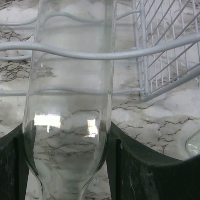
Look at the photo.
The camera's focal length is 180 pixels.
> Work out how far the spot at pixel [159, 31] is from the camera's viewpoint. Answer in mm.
Roughly 213 millimeters.
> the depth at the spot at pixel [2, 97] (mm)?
Roughly 188 millimeters.
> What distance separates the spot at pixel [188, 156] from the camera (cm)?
Roughly 19.3 centimeters.
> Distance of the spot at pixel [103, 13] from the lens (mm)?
Roughly 117 millimeters.
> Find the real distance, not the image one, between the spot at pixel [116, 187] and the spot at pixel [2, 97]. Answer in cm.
Roughly 15.7 centimeters.
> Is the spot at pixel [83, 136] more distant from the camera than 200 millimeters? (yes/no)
No.
